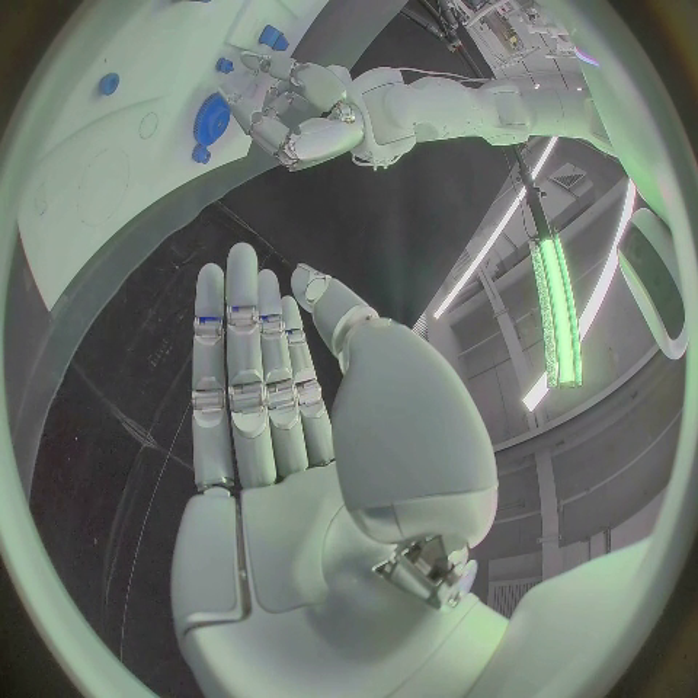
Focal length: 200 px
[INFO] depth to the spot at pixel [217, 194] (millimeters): 295
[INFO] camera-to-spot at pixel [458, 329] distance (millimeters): 2629
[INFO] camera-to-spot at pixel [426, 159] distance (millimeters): 740
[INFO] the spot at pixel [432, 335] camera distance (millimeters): 2196
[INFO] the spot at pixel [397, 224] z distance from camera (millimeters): 909
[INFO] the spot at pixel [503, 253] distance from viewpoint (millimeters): 2256
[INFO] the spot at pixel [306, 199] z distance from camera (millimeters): 787
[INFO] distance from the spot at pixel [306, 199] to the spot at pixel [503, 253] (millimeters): 3051
